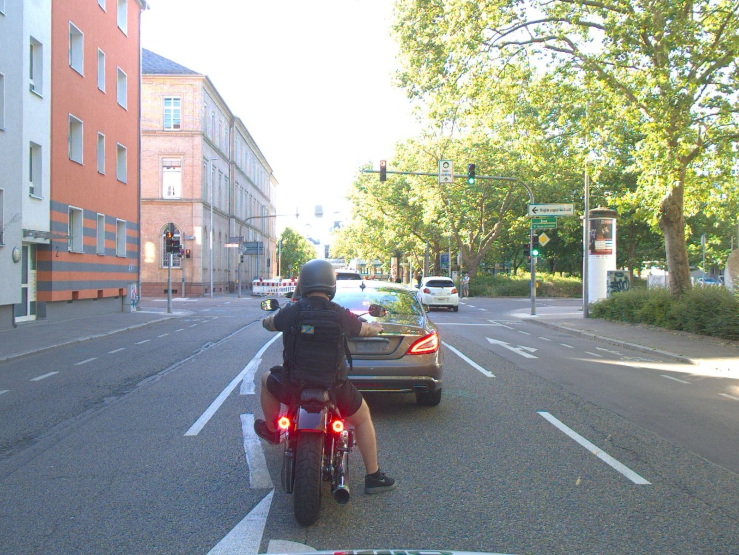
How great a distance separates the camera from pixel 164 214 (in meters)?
47.8

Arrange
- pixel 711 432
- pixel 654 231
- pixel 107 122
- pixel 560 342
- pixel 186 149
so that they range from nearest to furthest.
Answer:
pixel 711 432 < pixel 560 342 < pixel 654 231 < pixel 107 122 < pixel 186 149

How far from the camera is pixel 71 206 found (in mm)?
23100

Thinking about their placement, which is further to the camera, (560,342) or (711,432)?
(560,342)

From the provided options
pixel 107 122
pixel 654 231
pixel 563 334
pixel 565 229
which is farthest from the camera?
pixel 565 229

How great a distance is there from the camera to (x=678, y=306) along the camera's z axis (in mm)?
20007

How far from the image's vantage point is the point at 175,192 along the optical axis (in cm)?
4818

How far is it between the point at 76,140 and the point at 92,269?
13.4ft

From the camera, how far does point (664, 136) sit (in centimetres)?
1884

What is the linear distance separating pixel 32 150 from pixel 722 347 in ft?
60.3

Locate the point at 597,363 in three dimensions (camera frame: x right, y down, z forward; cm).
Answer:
(423, 151, 1395)

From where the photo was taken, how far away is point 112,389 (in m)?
10.3

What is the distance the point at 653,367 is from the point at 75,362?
10349 millimetres

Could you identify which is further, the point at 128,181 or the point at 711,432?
the point at 128,181

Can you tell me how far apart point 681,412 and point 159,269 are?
42656 mm

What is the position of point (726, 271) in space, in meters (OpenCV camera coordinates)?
(8.81, -0.15, 18.60)

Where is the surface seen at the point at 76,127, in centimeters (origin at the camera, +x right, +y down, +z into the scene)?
(-958, -466, 2419)

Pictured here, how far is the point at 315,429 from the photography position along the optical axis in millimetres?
4298

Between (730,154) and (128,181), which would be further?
(128,181)

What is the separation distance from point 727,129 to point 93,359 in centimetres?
1776

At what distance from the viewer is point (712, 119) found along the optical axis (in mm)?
20045

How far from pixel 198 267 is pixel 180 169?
6234 mm

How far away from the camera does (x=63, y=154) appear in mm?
22471
